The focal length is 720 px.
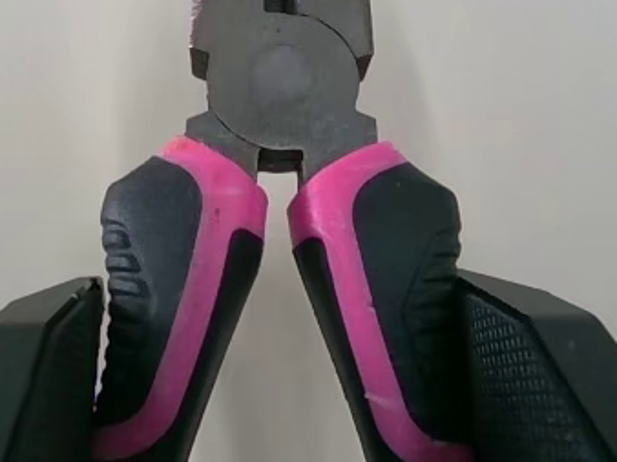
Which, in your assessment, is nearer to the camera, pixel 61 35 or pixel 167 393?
pixel 167 393

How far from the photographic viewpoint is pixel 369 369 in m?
0.08

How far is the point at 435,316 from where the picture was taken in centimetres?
8.8

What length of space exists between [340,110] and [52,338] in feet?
0.17

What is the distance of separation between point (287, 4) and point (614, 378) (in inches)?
2.82

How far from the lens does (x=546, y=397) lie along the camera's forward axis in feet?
0.23

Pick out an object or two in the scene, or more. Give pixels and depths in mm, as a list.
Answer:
- pliers [282,37]: 107 mm

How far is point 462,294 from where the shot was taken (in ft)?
0.29

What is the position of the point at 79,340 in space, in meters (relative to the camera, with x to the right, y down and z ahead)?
(-0.026, 0.012, 0.079)

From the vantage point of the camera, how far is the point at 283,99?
10.3 cm

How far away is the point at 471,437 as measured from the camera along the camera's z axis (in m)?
0.08

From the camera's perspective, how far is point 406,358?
85mm

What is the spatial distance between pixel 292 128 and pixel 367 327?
0.03 m

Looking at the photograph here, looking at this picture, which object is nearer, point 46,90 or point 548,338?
point 548,338

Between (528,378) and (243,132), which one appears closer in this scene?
(528,378)

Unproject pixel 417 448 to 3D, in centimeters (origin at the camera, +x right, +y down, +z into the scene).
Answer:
(1.2, 2.4, 8.1)

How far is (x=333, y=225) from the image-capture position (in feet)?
0.30

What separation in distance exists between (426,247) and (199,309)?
0.03 m
